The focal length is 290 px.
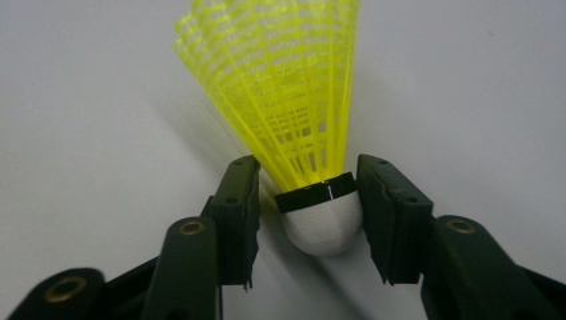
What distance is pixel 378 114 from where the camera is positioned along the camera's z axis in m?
0.130

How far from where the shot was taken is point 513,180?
0.120m

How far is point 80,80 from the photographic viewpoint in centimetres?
13.1

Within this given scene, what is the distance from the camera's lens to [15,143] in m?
0.119

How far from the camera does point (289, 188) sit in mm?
85

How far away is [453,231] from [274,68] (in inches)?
2.27

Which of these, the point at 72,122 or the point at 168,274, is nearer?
the point at 168,274

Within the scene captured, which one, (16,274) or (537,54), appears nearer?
(16,274)

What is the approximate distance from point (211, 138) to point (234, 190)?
5.4cm

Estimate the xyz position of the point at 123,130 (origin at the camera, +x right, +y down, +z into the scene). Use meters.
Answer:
(-0.067, -0.013, 0.123)

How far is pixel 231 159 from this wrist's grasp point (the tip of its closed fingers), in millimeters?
31

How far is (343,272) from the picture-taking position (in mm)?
104

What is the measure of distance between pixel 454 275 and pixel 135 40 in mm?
158

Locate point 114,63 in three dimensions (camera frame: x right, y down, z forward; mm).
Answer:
(-79, -45, 136)

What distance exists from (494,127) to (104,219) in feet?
0.549

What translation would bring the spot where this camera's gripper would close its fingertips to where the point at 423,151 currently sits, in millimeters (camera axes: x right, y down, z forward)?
(51, -10, 11)

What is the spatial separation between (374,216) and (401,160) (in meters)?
0.052

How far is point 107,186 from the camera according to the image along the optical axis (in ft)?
0.371

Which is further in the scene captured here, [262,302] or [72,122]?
[72,122]

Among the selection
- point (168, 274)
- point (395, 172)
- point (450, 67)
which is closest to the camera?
point (168, 274)

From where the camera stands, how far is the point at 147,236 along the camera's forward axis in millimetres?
106

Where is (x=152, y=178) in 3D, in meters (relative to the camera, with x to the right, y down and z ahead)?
(-0.052, 0.007, 0.115)

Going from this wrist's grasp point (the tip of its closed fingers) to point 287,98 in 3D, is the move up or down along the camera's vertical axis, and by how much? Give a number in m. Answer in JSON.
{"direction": "up", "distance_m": 0.023}

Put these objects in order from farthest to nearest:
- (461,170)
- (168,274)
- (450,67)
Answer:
(450,67), (461,170), (168,274)

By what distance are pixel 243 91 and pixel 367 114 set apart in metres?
0.071

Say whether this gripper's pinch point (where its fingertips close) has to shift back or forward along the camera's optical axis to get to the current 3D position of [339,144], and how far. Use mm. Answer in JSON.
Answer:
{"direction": "back", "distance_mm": 28}

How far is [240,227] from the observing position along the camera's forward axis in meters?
0.067
